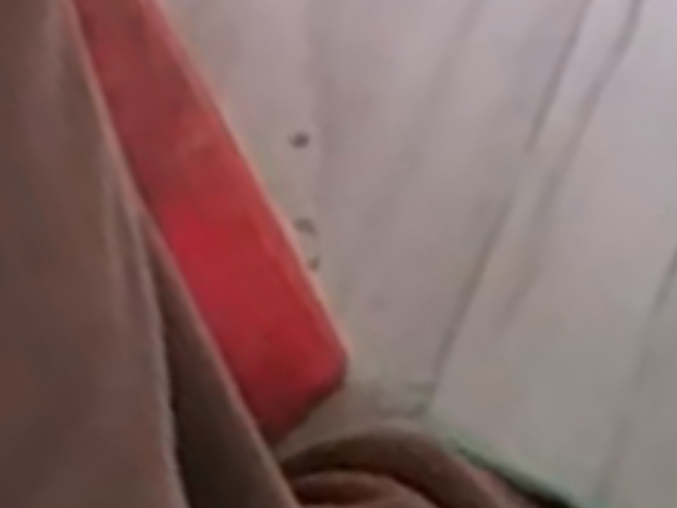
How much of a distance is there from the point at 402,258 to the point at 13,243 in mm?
509

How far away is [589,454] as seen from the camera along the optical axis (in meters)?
0.733

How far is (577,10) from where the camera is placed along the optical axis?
0.809 meters

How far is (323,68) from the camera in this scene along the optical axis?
0.822m

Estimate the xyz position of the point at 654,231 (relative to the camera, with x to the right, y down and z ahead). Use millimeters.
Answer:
(117, -9, 775)

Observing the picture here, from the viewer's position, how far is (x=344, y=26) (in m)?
0.825

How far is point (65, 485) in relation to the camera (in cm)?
26.3

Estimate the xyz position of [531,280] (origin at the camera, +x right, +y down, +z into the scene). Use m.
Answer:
(0.071, 0.010, 0.770)

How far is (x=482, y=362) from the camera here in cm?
75.6

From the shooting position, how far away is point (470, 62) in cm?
80.7

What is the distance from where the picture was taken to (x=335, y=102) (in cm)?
81.5

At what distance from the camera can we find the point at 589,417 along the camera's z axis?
73.9 cm

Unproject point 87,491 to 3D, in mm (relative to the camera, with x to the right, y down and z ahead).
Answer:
(-31, 29, 266)
